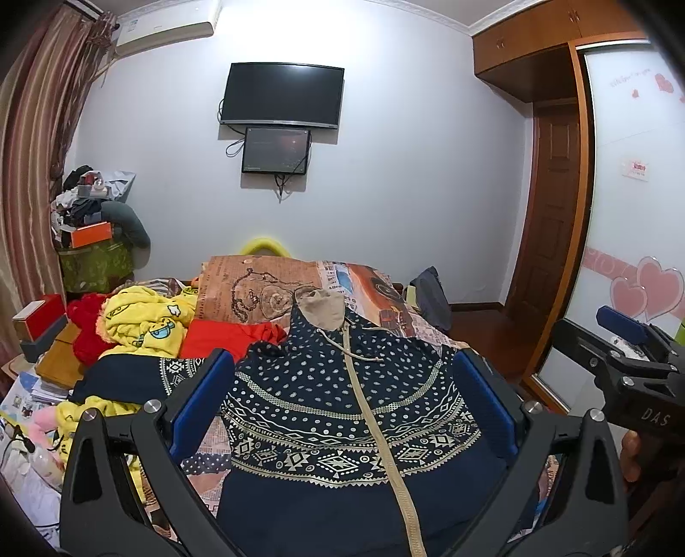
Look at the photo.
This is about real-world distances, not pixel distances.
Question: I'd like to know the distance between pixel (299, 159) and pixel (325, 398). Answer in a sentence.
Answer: Pixel (325, 398) lies at a distance from pixel (299, 159) of about 137.2 centimeters.

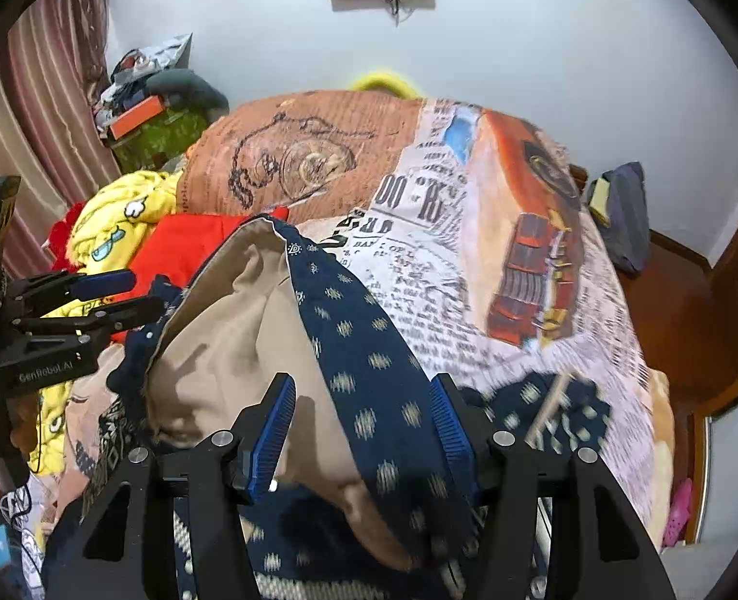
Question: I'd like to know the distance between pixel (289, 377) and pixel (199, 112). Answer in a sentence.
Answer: Pixel (199, 112) lies at a distance from pixel (289, 377) of about 175.6 centimeters.

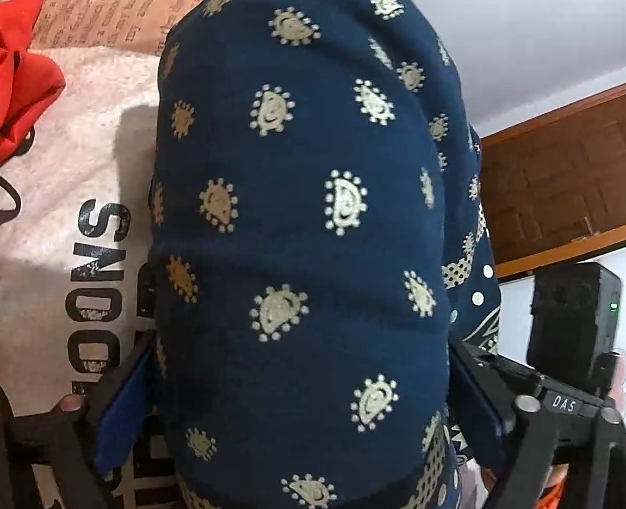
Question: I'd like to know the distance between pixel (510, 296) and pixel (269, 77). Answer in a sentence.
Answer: Pixel (269, 77) lies at a distance from pixel (510, 296) of about 127.0 centimeters.

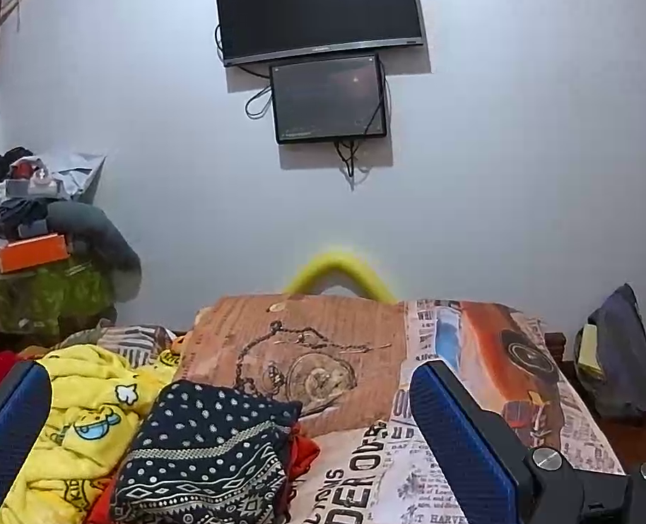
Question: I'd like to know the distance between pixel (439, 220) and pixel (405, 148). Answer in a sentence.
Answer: Pixel (405, 148) lies at a distance from pixel (439, 220) of about 28.1 centimeters.

